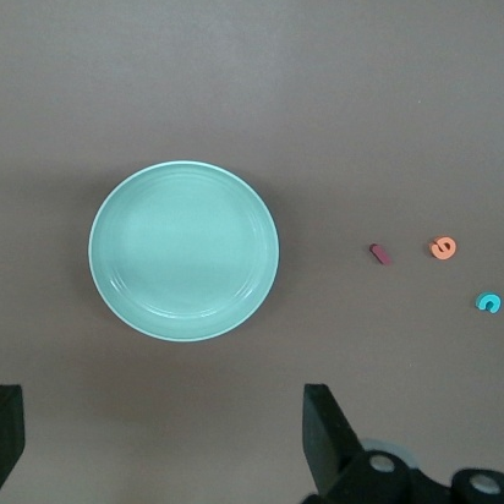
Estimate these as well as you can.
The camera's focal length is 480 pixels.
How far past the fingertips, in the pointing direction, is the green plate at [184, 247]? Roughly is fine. About 353mm along the axis.
